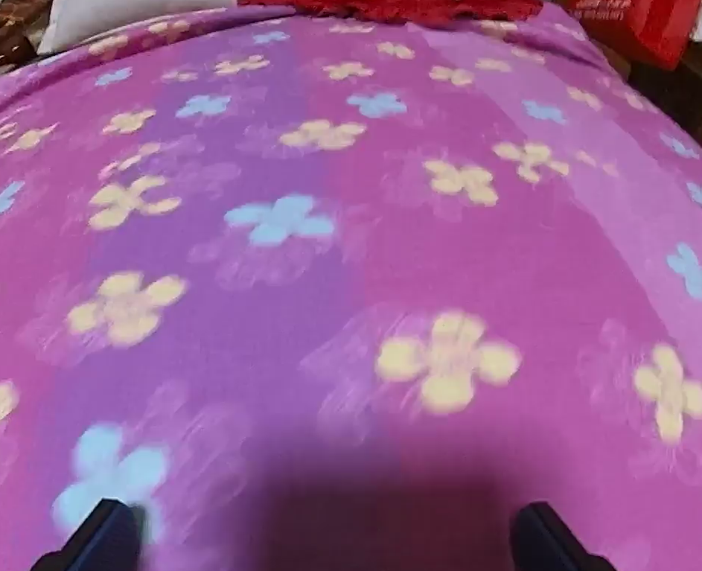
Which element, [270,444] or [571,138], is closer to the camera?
[270,444]

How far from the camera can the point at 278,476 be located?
0.113 metres

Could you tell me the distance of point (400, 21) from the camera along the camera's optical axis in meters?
0.355

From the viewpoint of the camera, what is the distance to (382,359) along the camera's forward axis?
0.136 m

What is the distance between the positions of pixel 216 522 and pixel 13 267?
0.536 ft

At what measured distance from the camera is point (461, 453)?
4.56 inches

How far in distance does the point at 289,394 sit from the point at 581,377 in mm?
92

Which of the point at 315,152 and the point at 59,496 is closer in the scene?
the point at 59,496

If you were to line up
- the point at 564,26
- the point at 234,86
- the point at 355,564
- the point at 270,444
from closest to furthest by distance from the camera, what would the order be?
1. the point at 355,564
2. the point at 270,444
3. the point at 234,86
4. the point at 564,26

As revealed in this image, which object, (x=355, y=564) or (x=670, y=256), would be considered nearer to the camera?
(x=355, y=564)

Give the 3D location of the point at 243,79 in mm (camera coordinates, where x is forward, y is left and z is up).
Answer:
(276, 68, 140)

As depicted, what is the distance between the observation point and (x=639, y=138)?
0.234 m

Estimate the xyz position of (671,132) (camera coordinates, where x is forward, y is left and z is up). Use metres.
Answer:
(0.247, -0.220, 0.118)

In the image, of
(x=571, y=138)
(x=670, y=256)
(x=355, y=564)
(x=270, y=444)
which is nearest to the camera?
(x=355, y=564)

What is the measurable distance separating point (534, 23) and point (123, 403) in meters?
0.467

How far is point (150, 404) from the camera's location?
12.8cm

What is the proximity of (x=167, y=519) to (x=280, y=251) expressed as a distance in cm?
10.1

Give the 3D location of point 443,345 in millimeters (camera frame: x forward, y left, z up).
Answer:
(139, -29, -18)

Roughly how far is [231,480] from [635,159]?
10.01 inches

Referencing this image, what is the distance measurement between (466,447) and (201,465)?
0.075 meters

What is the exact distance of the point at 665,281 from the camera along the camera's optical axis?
0.157m

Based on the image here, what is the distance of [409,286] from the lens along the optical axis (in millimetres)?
154

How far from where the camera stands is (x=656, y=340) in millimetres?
139
